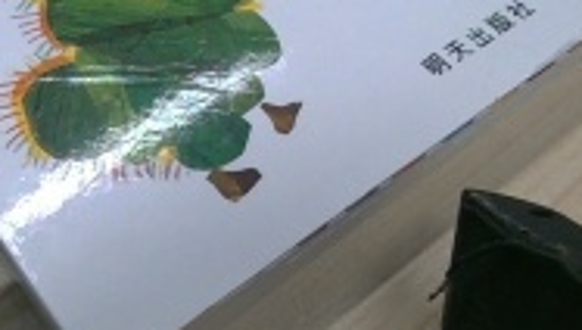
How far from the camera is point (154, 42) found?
100 mm

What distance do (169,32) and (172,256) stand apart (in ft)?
0.119

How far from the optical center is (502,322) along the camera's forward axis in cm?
8.6

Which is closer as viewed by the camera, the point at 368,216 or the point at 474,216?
the point at 474,216

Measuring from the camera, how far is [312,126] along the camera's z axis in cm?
9.8

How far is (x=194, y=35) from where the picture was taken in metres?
0.102

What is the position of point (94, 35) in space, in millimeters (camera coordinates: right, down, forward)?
(-29, -19, 98)

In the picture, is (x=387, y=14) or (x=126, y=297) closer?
(x=126, y=297)

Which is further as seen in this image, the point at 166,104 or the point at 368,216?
the point at 368,216

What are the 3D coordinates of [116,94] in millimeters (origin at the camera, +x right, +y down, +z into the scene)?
(-25, -10, 94)

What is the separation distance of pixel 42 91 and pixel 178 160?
22 mm

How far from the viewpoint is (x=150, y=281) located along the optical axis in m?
0.082

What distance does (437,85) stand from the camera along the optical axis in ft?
0.349

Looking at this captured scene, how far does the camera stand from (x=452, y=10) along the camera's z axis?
0.115 meters

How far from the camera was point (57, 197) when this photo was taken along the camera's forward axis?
3.31 inches

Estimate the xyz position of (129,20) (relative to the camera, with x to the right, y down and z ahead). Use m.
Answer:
(-0.025, -0.022, 0.101)

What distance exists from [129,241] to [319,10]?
0.160ft

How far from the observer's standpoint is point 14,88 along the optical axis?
91mm

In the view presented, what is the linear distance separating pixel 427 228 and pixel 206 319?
0.165 feet

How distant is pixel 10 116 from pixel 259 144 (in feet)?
0.114
